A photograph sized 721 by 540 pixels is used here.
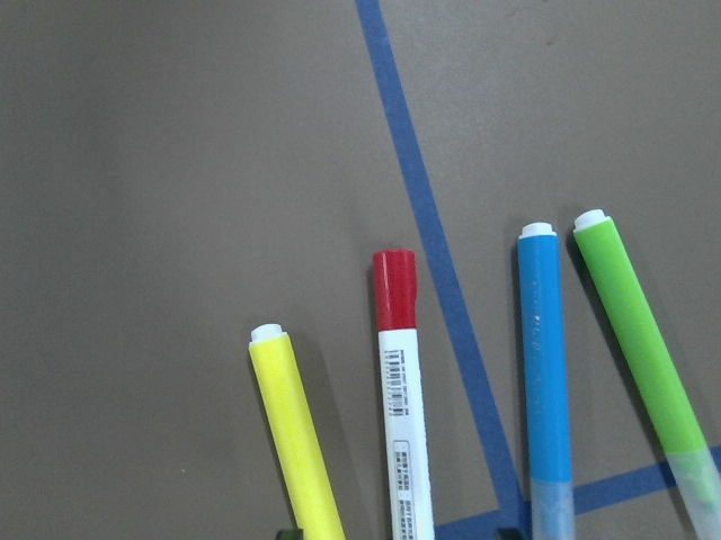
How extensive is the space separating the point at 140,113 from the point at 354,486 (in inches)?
7.04

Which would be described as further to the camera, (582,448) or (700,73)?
(700,73)

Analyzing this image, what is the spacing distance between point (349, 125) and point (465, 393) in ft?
0.402

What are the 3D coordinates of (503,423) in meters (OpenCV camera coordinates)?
(0.057, 0.060, 0.208)

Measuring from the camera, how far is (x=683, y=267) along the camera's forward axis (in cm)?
21.9

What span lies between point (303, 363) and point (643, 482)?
14.3 centimetres

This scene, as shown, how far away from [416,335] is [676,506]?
0.123 m

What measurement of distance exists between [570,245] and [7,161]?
0.785 feet

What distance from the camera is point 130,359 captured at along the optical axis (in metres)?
0.208

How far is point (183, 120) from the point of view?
0.224 m

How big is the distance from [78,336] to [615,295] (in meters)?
0.214

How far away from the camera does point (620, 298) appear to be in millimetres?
205

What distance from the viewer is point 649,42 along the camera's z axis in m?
0.234

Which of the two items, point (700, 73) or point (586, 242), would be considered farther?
point (700, 73)

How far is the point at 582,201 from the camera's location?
223mm

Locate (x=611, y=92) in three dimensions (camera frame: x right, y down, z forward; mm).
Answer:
(110, -79, 230)

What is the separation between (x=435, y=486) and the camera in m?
0.204

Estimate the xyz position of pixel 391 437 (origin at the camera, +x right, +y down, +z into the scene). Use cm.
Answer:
(1.1, 6.1, 19.5)

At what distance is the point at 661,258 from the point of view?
220mm

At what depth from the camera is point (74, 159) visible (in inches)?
8.66
